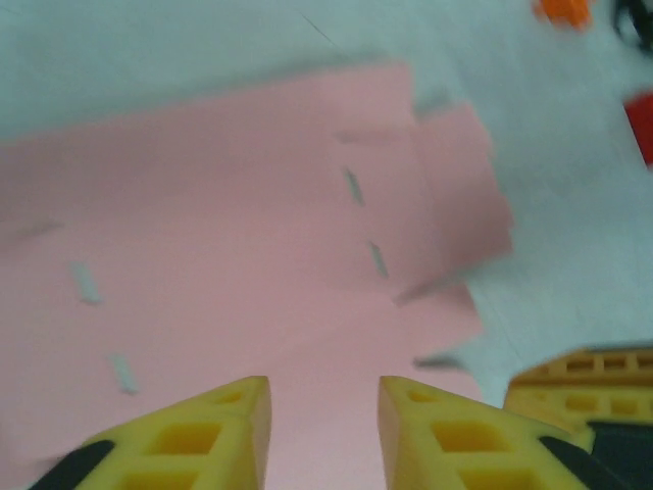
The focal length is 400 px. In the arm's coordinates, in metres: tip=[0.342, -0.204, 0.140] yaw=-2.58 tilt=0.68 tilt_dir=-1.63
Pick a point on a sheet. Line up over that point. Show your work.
Sheet: pixel (224, 235)
Where the gripper would land: (220, 334)
Gap right in the picture ≈ 0.001 m
Gap up in the picture ≈ 0.050 m
Picture right, in the arm's axes = (cos(yaw), sin(yaw)) = (cos(-2.58), sin(-2.58)) = (-0.846, -0.533)
Picture up, in the arm's axes = (-sin(yaw), cos(yaw)) = (0.533, -0.846)
Move = gap right * picture right + gap up * picture up = 0.001 * (-0.846, -0.533) + 0.050 * (0.533, -0.846) = (0.026, -0.043) m
Target = tip + move = (0.342, -0.204) + (0.026, -0.043) = (0.368, -0.247) m
Distance to move = sqrt(0.026^2 + (-0.043)^2) = 0.050 m
Lined up before the move (within 0.02 m)? 0.050 >= 0.02, so no
